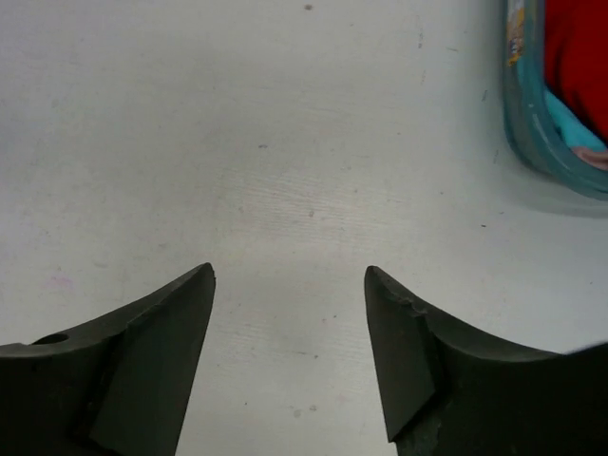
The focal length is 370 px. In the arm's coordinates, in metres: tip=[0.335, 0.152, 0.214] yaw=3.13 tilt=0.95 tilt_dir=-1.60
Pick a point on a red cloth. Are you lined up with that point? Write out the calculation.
Red cloth: pixel (575, 23)
Where the gripper would land if lowered vertically: (291, 265)
Error right in the image ≈ 0.232 m
Error up in the image ≈ 0.203 m
Image right, in the arm's axes = (cos(yaw), sin(yaw)) = (cos(3.13), sin(3.13)) = (-1.000, 0.012)
Image up, in the arm's axes = (-sin(yaw), cos(yaw)) = (-0.012, -1.000)
Move = error right × image right + error up × image up = 0.232 × (-1.000, 0.012) + 0.203 × (-0.012, -1.000) = (-0.234, -0.200) m
Goal = tip + move = (0.335, 0.152) + (-0.234, -0.200) = (0.101, -0.048) m
Length of the move = √((-0.234)² + (-0.200)²) = 0.308 m
Lined up (within 0.02 m)? 0.308 ≥ 0.02, so no
